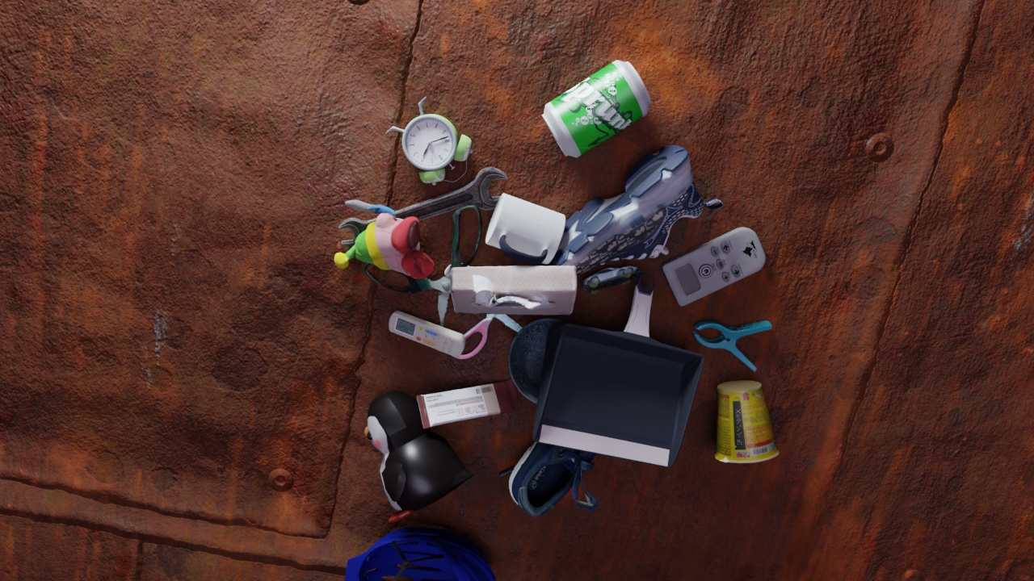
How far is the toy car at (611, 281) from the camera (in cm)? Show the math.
Edges: (583, 286), (638, 270)
Physical size across the line of sight: about 8.9 cm
Size in the image = sqrt((638 - 583)^2 + (286 - 270)^2) = 57 px
Focal length: about 740 px
Distance from the camera = focal length * physical size / size in the image = 740 * 8.9 / 57 = 115.5 cm
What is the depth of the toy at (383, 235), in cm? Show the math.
Edges: (334, 254), (434, 268)
Physical size across the line of sight: about 14.7 cm
Size in the image = sqrt((434 - 334)^2 + (268 - 254)^2) = 101 px
Distance from the camera = focal length * physical size / size in the image = 740 * 14.7 / 101 = 107.7 cm
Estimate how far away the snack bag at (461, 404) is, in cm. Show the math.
Edges: (419, 412), (517, 393)
Physical size across the line of sight: about 15.6 cm
Size in the image = sqrt((517 - 419)^2 + (412 - 393)^2) = 100 px
Distance from the camera = focal length * physical size / size in the image = 740 * 15.6 / 100 = 115.4 cm
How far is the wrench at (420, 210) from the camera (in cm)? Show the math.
Edges: (354, 233), (507, 175)
Physical size across the line of sight: about 24.6 cm
Size in the image = sqrt((507 - 354)^2 + (233 - 175)^2) = 164 px
Distance from the camera = focal length * physical size / size in the image = 740 * 24.6 / 164 = 111.0 cm
